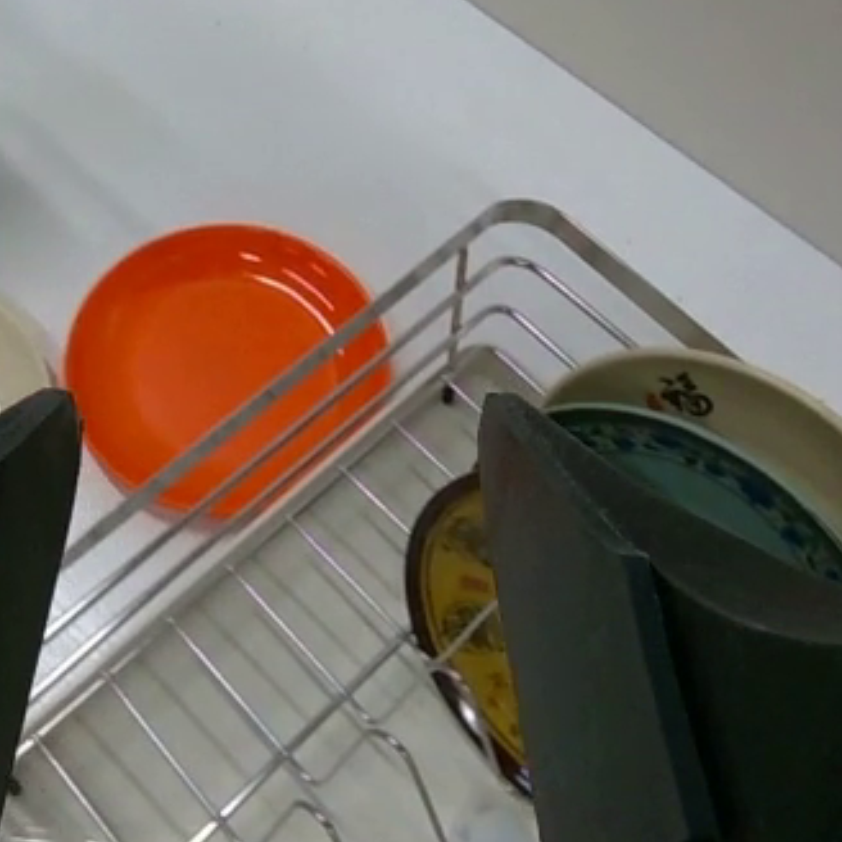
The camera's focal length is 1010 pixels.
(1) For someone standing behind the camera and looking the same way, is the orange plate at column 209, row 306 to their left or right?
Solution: left
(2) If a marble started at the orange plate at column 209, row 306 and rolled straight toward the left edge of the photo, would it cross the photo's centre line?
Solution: no
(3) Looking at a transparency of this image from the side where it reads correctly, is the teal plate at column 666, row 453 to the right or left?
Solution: right
